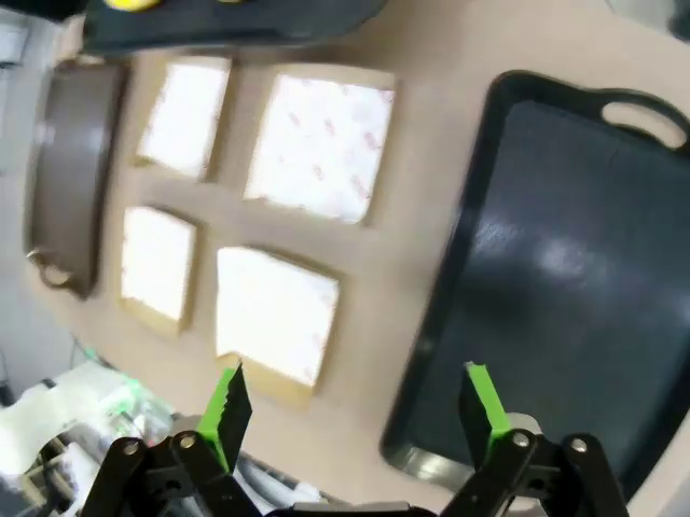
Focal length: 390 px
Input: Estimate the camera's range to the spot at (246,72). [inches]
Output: 15.3
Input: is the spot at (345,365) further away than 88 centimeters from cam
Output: nope
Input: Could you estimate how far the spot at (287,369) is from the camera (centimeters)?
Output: 42.5
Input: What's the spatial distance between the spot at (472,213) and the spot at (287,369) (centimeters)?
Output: 25.9
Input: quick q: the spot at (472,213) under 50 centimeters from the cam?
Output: yep
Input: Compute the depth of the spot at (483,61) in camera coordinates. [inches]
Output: 11.9
